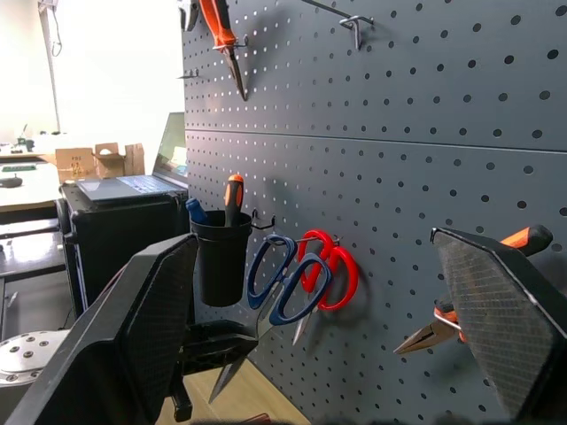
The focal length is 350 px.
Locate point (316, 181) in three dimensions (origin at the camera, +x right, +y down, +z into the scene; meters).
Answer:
(0.042, -0.037, 0.401)

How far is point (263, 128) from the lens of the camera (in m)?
0.474

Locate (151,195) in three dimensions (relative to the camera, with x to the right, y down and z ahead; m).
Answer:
(-0.326, -0.046, 0.878)

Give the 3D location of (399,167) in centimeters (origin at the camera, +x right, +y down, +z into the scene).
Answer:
(10.6, -4.1, 31.1)

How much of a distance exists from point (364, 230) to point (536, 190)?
0.504 feet

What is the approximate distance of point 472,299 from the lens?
0.282 feet

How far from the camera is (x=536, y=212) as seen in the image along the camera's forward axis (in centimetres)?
23.2

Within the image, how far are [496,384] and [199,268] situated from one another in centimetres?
41.2

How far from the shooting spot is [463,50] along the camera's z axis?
255 millimetres

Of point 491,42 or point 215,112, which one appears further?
point 215,112

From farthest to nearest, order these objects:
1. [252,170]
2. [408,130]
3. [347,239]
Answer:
[252,170]
[347,239]
[408,130]

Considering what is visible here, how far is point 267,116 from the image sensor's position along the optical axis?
46.2 centimetres

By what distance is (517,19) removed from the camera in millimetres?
228

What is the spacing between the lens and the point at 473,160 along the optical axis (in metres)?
0.259

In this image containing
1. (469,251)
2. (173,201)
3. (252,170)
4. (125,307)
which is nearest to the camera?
(125,307)

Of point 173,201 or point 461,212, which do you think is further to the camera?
point 173,201

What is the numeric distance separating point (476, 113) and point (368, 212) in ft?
0.431

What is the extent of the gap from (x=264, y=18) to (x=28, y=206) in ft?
3.437

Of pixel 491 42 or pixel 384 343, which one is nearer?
pixel 491 42

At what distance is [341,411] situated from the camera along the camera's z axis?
42.7 centimetres

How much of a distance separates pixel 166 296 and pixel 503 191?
0.252 meters

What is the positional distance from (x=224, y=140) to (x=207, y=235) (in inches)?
8.10

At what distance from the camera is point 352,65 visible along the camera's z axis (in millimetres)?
339
